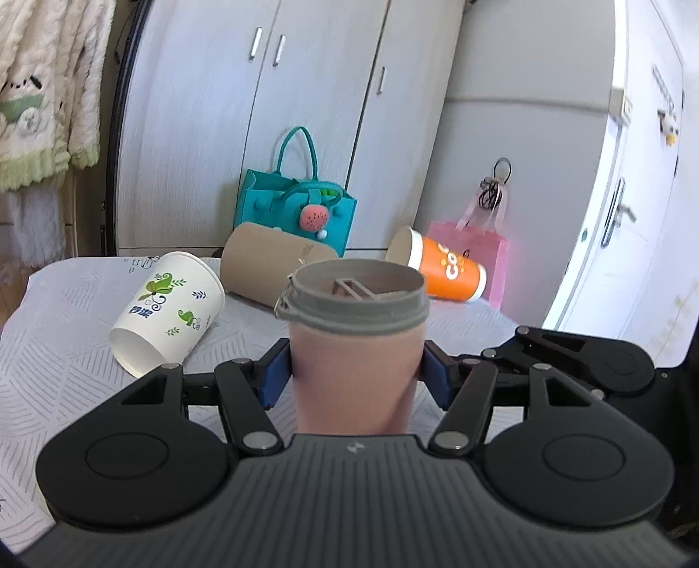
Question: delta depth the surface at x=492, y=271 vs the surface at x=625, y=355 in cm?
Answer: 74.5 cm.

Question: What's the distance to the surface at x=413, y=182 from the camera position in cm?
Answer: 117.3 cm.

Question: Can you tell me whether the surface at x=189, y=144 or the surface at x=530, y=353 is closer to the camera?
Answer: The surface at x=530, y=353.

